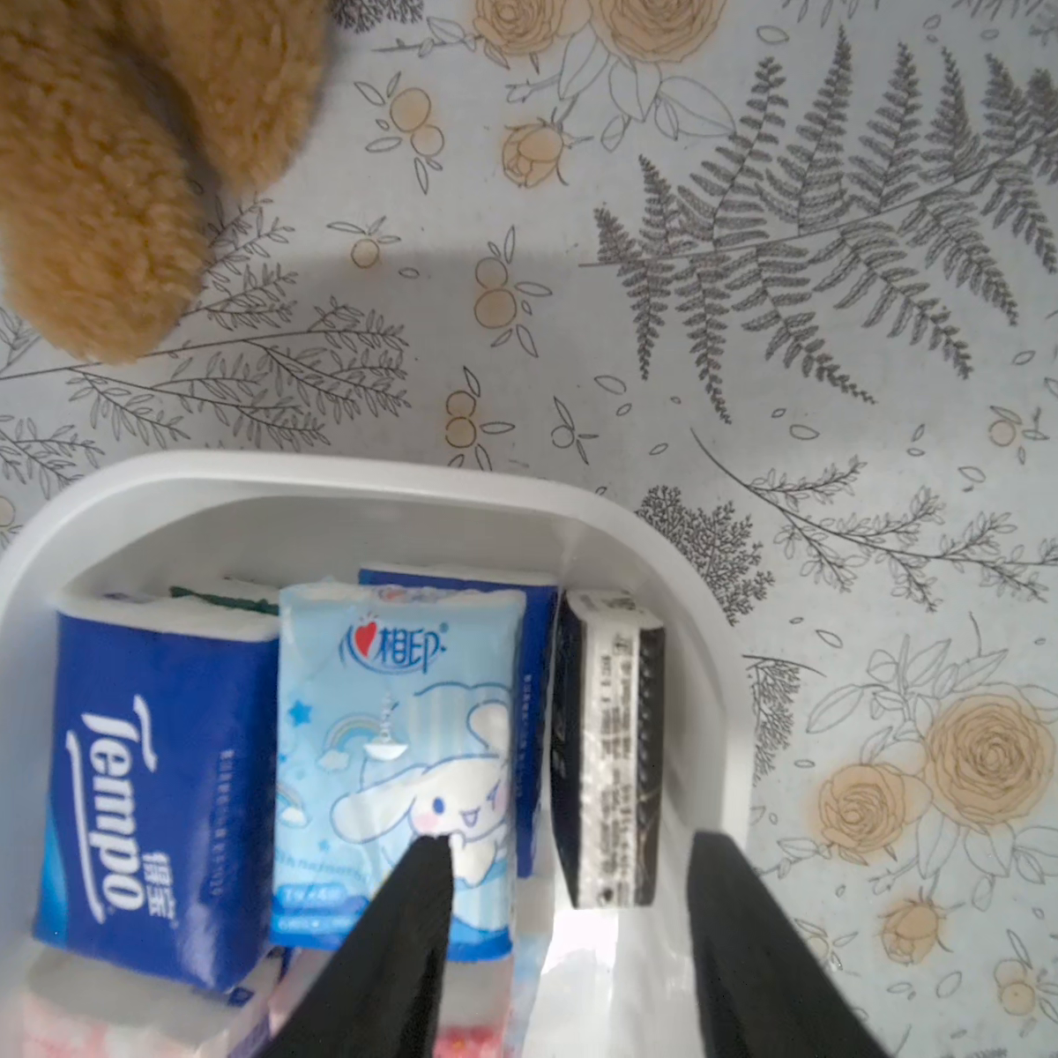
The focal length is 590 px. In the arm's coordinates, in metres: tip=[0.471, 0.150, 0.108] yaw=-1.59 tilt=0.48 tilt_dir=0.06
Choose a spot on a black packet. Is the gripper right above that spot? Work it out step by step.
Black packet: at (607, 741)
Spot straight below the gripper: (580, 773)
Error right in the image ~ 0.006 m
Error up in the image ~ 0.007 m
Image right, in the arm's axes = (cos(yaw), sin(yaw)) = (cos(-1.59), sin(-1.59)) = (-0.019, -1.000)
Image up, in the arm's axes = (-sin(yaw), cos(yaw)) = (1.000, -0.019)
Move = error right * image right + error up * image up = 0.006 * (-0.019, -1.000) + 0.007 * (1.000, -0.019) = (0.007, -0.006) m
Target = tip + move = (0.471, 0.150) + (0.007, -0.006) = (0.478, 0.144) m
Length of the move = sqrt(0.007**2 + (-0.006)**2) = 0.009 m
Lined up (within 0.02 m)? 0.009 < 0.02, so yes
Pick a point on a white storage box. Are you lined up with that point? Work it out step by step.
White storage box: at (6, 596)
Spot straight below the gripper: (580, 773)
Error right in the image ~ -0.118 m
Error up in the image ~ 0.037 m
Image right, in the arm's axes = (cos(yaw), sin(yaw)) = (cos(-1.59), sin(-1.59)) = (-0.019, -1.000)
Image up, in the arm's axes = (-sin(yaw), cos(yaw)) = (1.000, -0.019)
Move = error right * image right + error up * image up = -0.118 * (-0.019, -1.000) + 0.037 * (1.000, -0.019) = (0.039, 0.117) m
Target = tip + move = (0.471, 0.150) + (0.039, 0.117) = (0.510, 0.267) m
Length of the move = sqrt(0.039**2 + 0.117**2) = 0.123 m
Lined up (within 0.02 m)? 0.123 >= 0.02, so no
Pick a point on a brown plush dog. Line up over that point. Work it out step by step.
Brown plush dog: at (78, 157)
Spot straight below the gripper: (580, 773)
Error right in the image ~ -0.113 m
Error up in the image ~ 0.128 m
Image right, in the arm's axes = (cos(yaw), sin(yaw)) = (cos(-1.59), sin(-1.59)) = (-0.019, -1.000)
Image up, in the arm's axes = (-sin(yaw), cos(yaw)) = (1.000, -0.019)
Move = error right * image right + error up * image up = -0.113 * (-0.019, -1.000) + 0.128 * (1.000, -0.019) = (0.130, 0.111) m
Target = tip + move = (0.471, 0.150) + (0.130, 0.111) = (0.601, 0.261) m
Length of the move = sqrt(0.130**2 + 0.111**2) = 0.171 m
Already lined up (within 0.02 m)? 0.171 >= 0.02, so no
